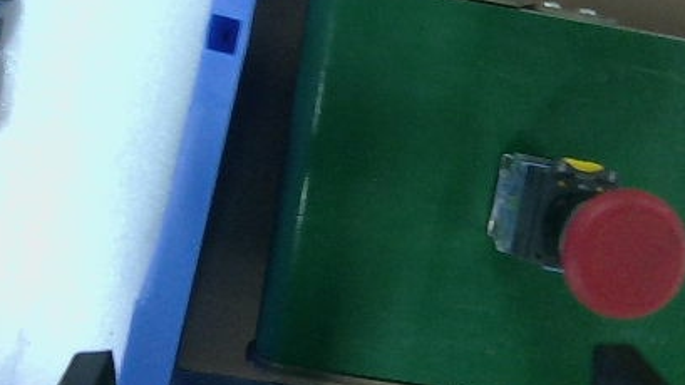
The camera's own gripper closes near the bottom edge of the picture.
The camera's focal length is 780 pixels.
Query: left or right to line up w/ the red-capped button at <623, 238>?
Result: right
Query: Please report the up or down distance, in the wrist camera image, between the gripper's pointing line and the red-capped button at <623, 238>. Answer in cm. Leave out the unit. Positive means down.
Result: -0.4
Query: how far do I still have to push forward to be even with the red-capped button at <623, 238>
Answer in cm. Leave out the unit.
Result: 7.8
